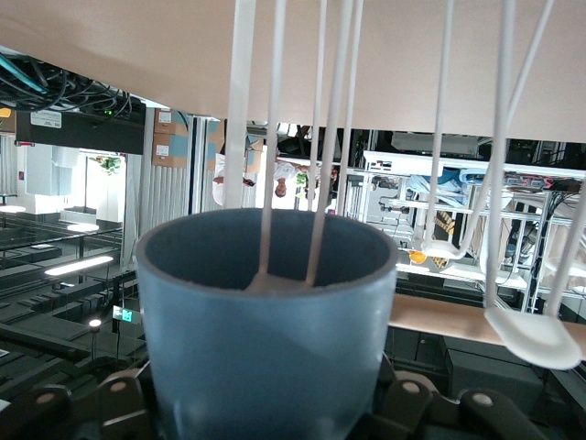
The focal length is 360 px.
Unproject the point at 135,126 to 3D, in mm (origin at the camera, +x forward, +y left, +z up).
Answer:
(804, 366, 221)

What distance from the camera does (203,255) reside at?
0.422 feet

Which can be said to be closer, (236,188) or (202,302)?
(202,302)

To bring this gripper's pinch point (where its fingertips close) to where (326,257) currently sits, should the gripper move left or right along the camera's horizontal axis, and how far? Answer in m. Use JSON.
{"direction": "right", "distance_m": 0.022}

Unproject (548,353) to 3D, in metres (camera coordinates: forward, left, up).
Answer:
(0.096, -0.069, -0.035)

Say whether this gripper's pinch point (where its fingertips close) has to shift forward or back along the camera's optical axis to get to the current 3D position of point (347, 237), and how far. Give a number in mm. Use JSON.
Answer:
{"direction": "back", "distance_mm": 39}

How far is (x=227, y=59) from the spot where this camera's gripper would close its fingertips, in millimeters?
340

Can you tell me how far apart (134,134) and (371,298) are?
0.850 metres

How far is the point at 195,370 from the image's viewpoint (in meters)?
0.084

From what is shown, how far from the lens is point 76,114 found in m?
0.699

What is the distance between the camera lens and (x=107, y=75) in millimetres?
539

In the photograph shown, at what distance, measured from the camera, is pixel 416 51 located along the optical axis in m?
0.311

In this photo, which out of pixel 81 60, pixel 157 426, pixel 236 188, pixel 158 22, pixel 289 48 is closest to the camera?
pixel 157 426

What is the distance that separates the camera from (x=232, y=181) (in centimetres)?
14.4

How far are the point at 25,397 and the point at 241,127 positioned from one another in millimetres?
108

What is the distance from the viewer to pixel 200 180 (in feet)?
2.968

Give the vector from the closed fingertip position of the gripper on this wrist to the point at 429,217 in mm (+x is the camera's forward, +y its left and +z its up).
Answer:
(57, -94, 66)

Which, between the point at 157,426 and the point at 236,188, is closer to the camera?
the point at 157,426

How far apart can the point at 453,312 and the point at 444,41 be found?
0.204m

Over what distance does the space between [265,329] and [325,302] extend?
0.014m

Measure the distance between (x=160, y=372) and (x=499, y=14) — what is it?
0.919 feet

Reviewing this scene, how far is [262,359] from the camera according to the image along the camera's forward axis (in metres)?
0.080

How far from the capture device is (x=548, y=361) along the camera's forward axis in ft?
0.313

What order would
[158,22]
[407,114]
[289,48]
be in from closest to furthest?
[158,22], [289,48], [407,114]

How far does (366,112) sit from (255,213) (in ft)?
1.736

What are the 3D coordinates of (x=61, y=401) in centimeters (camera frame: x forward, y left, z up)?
(10.3, 6.8, -5.2)
